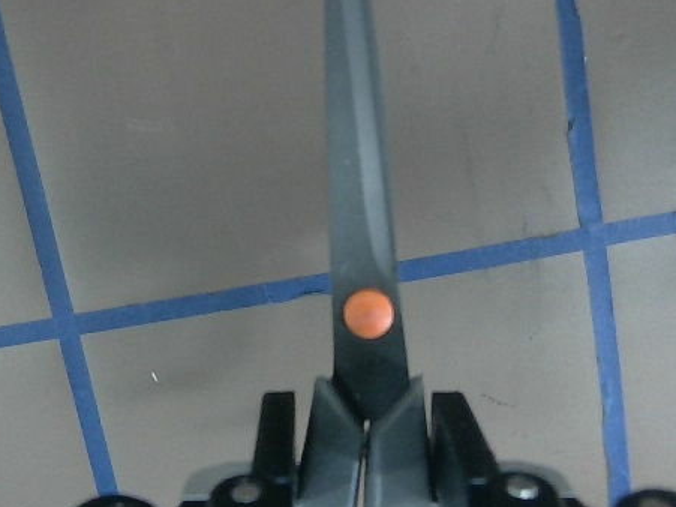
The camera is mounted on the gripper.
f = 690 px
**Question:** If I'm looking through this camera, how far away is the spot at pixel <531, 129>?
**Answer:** It's about 302mm away.

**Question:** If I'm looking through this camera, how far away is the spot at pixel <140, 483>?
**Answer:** It's about 330mm away.

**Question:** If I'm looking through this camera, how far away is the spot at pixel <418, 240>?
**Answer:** It's about 310mm away.

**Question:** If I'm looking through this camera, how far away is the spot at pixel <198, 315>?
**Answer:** It's about 315mm away.

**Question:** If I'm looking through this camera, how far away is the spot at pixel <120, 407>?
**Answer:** It's about 323mm away.

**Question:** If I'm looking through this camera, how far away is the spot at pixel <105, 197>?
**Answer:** It's about 304mm away.

